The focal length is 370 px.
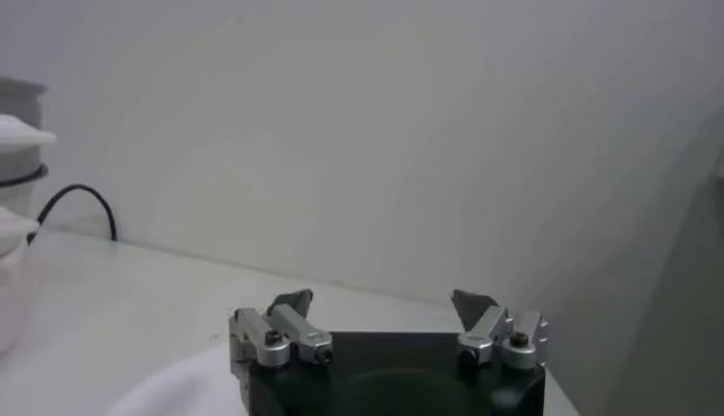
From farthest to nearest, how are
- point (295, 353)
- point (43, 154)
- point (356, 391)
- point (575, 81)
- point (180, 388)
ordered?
1. point (43, 154)
2. point (575, 81)
3. point (180, 388)
4. point (295, 353)
5. point (356, 391)

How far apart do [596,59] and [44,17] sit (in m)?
0.785

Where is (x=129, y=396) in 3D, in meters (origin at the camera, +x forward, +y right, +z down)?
(0.255, -0.165, 0.130)

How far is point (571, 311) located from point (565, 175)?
0.210 m

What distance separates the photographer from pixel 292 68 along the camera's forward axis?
20.66 inches

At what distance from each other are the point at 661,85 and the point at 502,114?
0.212m

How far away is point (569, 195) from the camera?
530 mm

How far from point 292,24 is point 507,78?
308mm

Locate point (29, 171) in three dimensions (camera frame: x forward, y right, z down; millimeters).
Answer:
(297, -272, -31)

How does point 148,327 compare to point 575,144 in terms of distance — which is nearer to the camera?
point 148,327

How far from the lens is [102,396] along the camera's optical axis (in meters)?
0.288

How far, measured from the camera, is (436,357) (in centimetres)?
14.9

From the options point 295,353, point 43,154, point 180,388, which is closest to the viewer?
point 295,353

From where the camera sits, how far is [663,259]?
1.766ft

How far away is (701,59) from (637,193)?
0.189 metres

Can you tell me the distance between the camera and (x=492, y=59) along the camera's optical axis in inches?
19.87

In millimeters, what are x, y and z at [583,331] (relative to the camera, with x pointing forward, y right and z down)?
(569, 336, 189)

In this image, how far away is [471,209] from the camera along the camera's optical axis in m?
0.544

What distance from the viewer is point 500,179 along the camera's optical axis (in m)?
0.532

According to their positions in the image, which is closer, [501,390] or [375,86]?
[501,390]

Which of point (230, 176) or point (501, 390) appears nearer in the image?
point (501, 390)

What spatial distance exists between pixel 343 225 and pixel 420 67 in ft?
0.826

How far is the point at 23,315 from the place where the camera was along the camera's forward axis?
1.060ft
